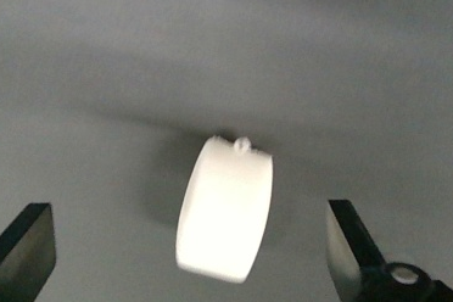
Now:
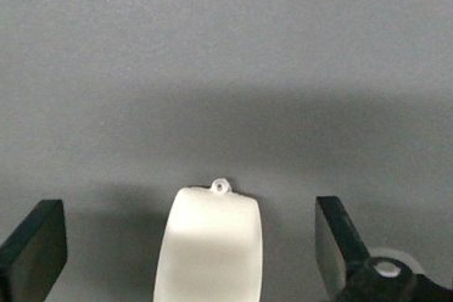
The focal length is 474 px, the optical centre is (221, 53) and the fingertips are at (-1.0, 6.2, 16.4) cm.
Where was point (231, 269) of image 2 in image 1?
[242, 241]
